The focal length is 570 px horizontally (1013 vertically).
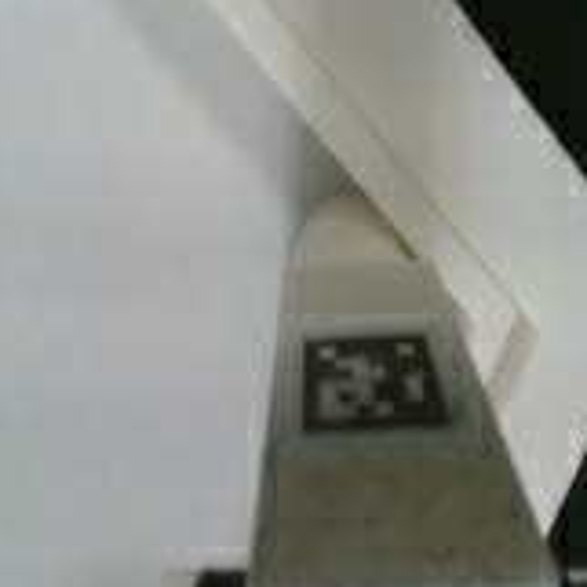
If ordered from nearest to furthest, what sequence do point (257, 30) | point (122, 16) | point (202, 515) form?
1. point (257, 30)
2. point (122, 16)
3. point (202, 515)

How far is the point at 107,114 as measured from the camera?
0.14 metres

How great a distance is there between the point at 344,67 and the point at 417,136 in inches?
0.65

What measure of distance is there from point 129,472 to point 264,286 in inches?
1.76

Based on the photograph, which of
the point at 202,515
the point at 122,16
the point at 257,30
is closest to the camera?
the point at 257,30

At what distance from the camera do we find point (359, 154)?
0.12 metres

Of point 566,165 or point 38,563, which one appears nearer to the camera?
point 566,165

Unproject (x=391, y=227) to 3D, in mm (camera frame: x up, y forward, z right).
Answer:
(8, 125, 22)

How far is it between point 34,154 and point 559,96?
126mm

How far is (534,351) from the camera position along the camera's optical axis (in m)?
0.12

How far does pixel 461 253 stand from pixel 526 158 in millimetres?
17

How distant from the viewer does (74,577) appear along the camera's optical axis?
0.515 ft

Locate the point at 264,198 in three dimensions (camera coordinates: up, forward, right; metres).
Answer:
(0.013, 0.141, -0.007)

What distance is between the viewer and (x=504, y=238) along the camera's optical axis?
0.12 metres

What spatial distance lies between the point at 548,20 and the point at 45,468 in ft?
0.46

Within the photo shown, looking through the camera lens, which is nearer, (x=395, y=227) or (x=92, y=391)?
(x=395, y=227)

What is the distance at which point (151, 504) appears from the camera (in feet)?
0.50

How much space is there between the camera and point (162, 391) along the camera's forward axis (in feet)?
0.49

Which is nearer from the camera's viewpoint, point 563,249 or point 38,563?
point 563,249

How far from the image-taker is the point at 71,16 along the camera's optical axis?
13.4cm

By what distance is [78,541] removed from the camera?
0.15 m

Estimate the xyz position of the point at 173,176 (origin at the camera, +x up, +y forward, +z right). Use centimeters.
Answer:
(1.6, 14.0, -2.8)

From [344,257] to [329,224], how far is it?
1.2cm
